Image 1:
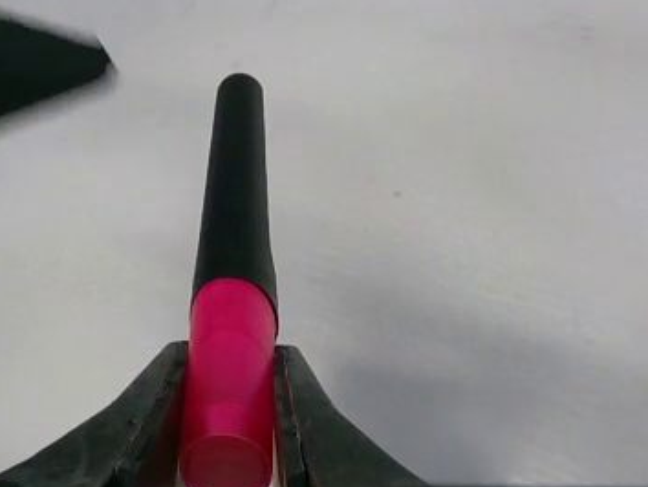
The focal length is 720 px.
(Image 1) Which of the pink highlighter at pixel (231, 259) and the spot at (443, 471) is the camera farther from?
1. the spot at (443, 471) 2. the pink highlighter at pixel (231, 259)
1.
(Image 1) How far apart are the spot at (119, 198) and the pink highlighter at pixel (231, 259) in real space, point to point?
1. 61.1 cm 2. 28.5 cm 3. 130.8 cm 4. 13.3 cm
2.
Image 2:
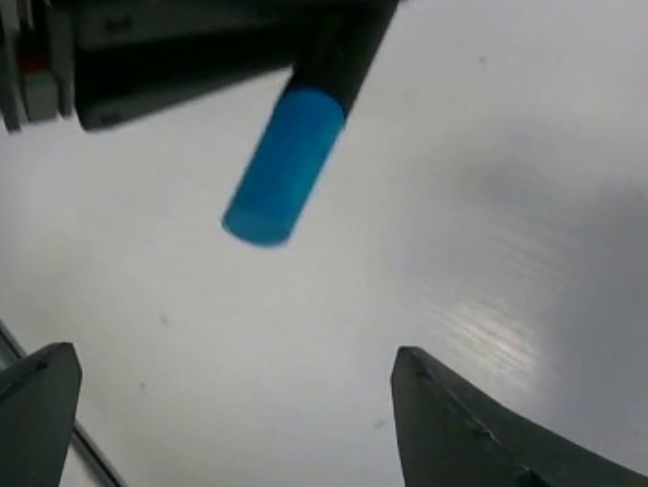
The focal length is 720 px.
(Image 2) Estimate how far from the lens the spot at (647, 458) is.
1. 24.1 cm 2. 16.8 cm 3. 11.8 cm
1.
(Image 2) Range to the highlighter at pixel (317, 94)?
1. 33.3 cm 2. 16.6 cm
2.
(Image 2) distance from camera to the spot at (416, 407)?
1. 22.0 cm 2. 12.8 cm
2.
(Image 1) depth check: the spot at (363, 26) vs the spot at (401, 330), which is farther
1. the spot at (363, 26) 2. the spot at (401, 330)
1.
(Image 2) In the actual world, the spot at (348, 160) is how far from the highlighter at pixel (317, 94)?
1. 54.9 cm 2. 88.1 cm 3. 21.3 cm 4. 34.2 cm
3.
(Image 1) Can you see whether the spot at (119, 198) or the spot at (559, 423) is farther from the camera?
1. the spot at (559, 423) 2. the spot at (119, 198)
2.
